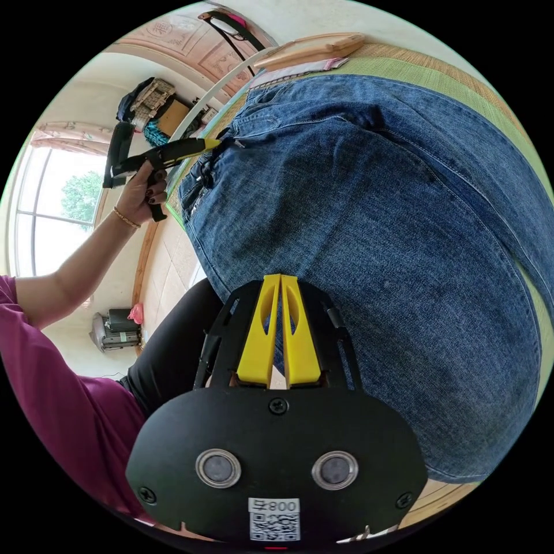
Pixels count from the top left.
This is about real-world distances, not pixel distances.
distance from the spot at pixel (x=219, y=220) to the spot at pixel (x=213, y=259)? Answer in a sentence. The 3D distance between the spot at pixel (x=219, y=220) and the spot at pixel (x=213, y=259) comes to 6.9 centimeters.
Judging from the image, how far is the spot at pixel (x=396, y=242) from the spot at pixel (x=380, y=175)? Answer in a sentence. The actual distance between the spot at pixel (x=396, y=242) and the spot at pixel (x=380, y=175) is close to 7.3 centimeters.
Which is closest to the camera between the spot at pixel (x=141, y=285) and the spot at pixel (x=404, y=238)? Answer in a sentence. Measured from the camera, the closer of the spot at pixel (x=141, y=285) and the spot at pixel (x=404, y=238) is the spot at pixel (x=404, y=238).
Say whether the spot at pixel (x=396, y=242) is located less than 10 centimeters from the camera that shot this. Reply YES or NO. NO
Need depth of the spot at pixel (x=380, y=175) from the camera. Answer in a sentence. The spot at pixel (x=380, y=175) sits 12.8 centimeters from the camera.
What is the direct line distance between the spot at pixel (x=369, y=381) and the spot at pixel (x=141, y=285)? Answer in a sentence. Going straight from the spot at pixel (x=369, y=381) to the spot at pixel (x=141, y=285) covers 330.6 centimeters.
